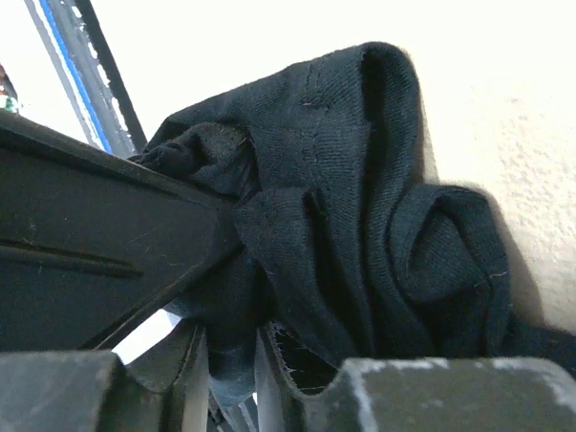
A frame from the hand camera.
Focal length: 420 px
(1) Looking at this frame, how far are the fingertips from the cloth near (370, 265)?
Solution: 0.072 meters
